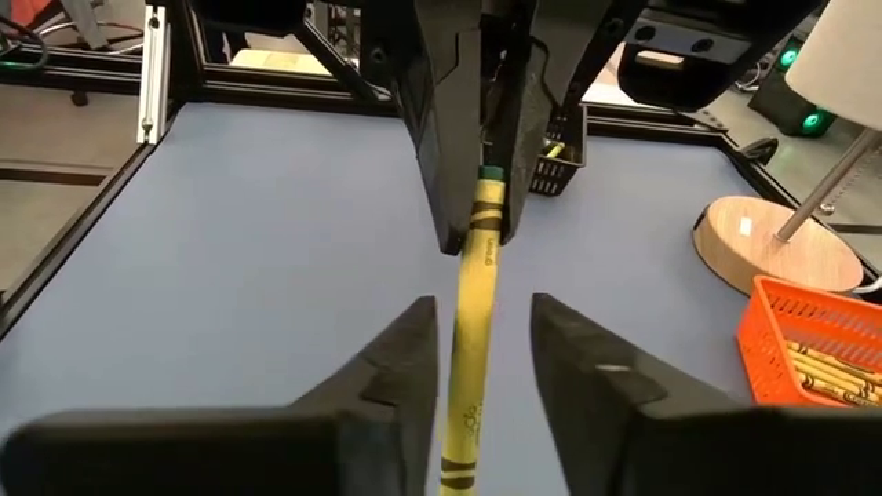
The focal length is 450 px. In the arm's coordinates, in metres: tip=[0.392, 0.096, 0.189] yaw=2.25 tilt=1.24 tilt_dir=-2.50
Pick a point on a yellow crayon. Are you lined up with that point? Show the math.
Yellow crayon: pixel (467, 331)
Where the gripper would land if it went straight down: (483, 321)
Offset right in the picture ≈ -0.003 m
Offset up in the picture ≈ -0.002 m
Picture right, in the arm's axes = (cos(yaw), sin(yaw)) = (cos(2.25), sin(2.25)) = (-0.628, 0.778)
Picture up, in the arm's axes = (-sin(yaw), cos(yaw)) = (-0.778, -0.628)
Move = offset right · picture right + offset up · picture up = -0.003 · (-0.628, 0.778) + (-0.002) · (-0.778, -0.628) = (0.003, -0.001) m
Goal = tip + move = (0.392, 0.096) + (0.003, -0.001) = (0.395, 0.095) m
Length of the move = √(0.003² + (-0.001)²) = 0.003 m
Lined up (within 0.02 m)? 0.003 < 0.02, so yes
